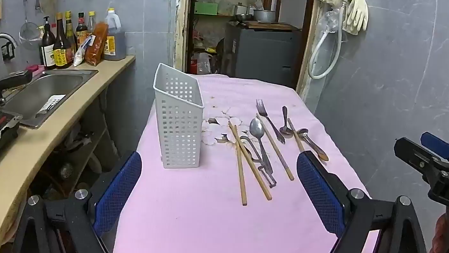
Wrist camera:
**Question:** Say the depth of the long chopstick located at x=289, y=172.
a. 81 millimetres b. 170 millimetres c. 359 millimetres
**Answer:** c.

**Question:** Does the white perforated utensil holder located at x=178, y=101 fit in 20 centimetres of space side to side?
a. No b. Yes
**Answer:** b.

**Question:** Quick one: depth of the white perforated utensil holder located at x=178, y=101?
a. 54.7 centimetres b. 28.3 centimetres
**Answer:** b.

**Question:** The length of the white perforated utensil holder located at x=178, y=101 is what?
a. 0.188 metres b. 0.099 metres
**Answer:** a.

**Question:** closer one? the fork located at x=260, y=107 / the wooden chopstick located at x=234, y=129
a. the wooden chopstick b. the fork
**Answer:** a.

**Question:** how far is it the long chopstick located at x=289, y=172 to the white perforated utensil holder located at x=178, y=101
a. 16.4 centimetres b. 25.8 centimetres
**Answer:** b.

